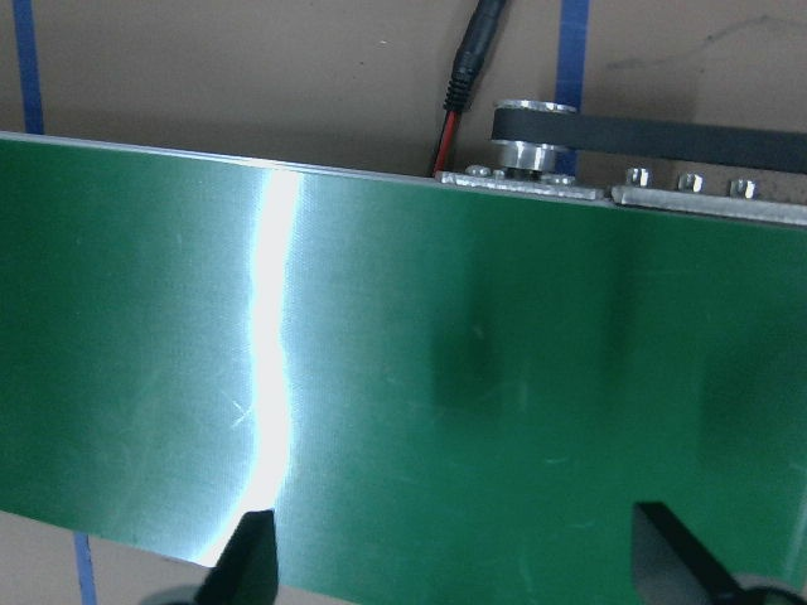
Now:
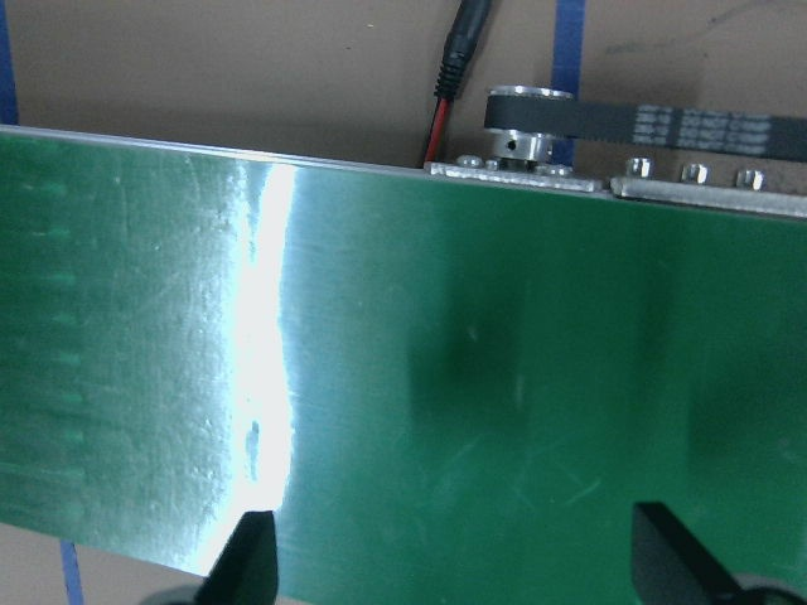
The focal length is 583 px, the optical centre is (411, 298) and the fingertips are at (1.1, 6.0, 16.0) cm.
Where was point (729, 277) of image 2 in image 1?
[724, 280]
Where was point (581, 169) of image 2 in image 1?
[584, 178]
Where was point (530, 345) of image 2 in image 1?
[534, 345]
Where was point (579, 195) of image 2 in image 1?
[582, 203]
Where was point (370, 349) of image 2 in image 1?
[379, 347]
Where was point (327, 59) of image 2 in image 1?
[339, 74]
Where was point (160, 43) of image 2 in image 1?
[179, 58]
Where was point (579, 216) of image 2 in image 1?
[582, 222]
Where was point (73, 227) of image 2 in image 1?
[94, 230]
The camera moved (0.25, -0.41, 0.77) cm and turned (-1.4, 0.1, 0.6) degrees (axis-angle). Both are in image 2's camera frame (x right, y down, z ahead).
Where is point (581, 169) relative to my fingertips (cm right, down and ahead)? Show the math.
In image 1: (584, 178)
Lens distortion: small
With the camera's turn undone = (584, 178) rotated by (1.4, -0.1, -0.6) degrees = (582, 161)
Disparity in y = 161 - 169 = -8 px, too small to triangulate
Estimated depth: about 22.3 cm
Right of the camera = (x - centre x) * depth / focal length = (581 - 411) * 22.3 / 583 = 6.5 cm
Down from the camera = (y - centre y) * depth / focal length = (169 - 298) * 22.3 / 583 = -4.9 cm
Offset = (right, down, depth) - fingertips = (6.5, -4.9, 22.3) - (1.1, 6.0, 16.0) = (5.4, -10.9, 6.3) cm
Between the fingers? no
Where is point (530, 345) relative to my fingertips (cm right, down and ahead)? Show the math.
In image 1: (534, 345)
Lens distortion: small
With the camera's turn undone = (534, 345) rotated by (1.4, -0.1, -0.6) degrees = (533, 329)
Disparity in y = 329 - 345 = -16 px
Pixels from centre = 329 - 298 = 31 px
Depth = (focal length * move down - pixels from centre * move ahead) / disparity = (583 * (-0.41) - 31 * 0.77) / (-16) = (-239.03 - 23.87) / (-16) = -262.9 / (-16) = 16.4 cm
Right of the camera = (x - centre x) * depth / focal length = (530 - 411) * 16.4 / 583 = 3.3 cm
Down from the camera = (y - centre y) * depth / focal length = (345 - 298) * 16.4 / 583 = 1.3 cm
Offset = (right, down, depth) - fingertips = (3.3, 1.3, 16.4) - (1.1, 6.0, 16.0) = (2.2, -4.7, 0.4) cm
Between the fingers? no
